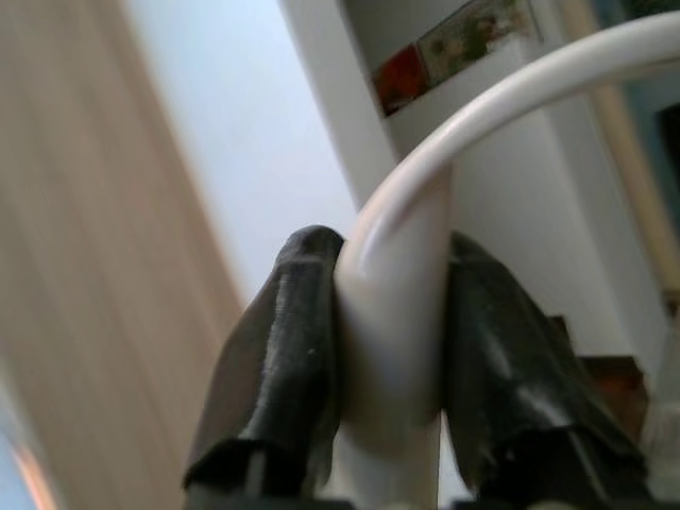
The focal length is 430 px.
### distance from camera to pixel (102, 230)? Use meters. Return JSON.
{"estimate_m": 0.833}

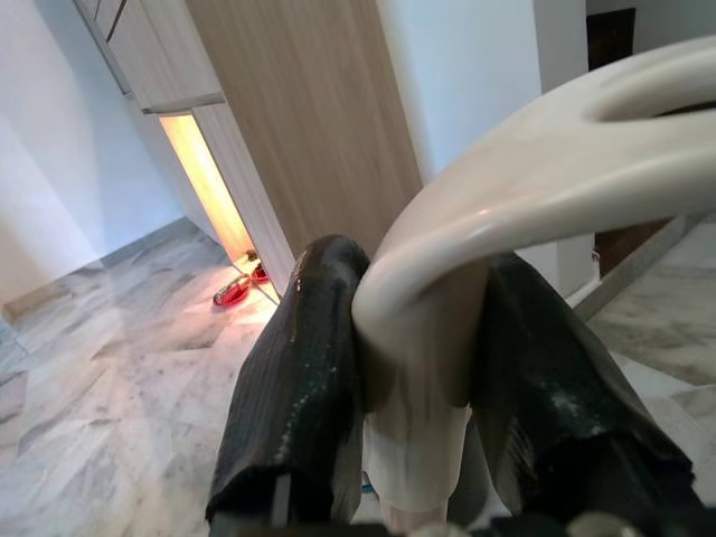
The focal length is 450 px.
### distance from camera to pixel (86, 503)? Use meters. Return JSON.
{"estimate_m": 1.172}

